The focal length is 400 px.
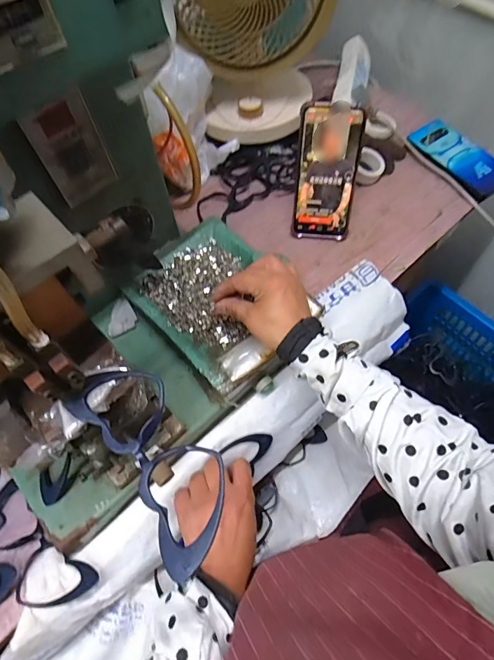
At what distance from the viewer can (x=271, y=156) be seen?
637mm

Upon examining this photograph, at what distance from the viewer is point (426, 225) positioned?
1.924 ft

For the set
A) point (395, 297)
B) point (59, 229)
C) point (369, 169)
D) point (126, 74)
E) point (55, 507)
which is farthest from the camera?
point (369, 169)

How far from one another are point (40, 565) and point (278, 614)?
25.6 cm

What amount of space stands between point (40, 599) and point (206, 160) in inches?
23.46

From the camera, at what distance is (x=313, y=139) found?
0.496m

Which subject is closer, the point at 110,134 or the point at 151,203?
the point at 110,134

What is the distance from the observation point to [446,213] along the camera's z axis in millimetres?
591

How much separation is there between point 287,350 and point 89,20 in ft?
0.932

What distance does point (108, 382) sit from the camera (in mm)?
291

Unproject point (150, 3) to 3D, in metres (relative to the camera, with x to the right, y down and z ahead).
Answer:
(-0.059, -0.200, 0.244)

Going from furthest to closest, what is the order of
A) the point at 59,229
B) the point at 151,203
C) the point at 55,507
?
1. the point at 151,203
2. the point at 55,507
3. the point at 59,229

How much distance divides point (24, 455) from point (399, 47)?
1016 millimetres

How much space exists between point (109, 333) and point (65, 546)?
0.728ft

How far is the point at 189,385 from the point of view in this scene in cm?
44.3

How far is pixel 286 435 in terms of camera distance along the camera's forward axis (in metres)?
0.481

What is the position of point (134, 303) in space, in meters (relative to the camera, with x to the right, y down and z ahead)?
(-0.130, -0.031, 0.463)

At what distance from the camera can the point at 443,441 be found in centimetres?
33.9

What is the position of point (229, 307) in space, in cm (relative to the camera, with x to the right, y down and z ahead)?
(-1.9, -2.3, 41.9)

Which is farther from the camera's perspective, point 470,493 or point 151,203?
point 151,203

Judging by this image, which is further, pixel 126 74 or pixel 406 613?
pixel 126 74

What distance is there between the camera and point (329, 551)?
301mm

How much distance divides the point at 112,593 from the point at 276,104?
2.274 ft
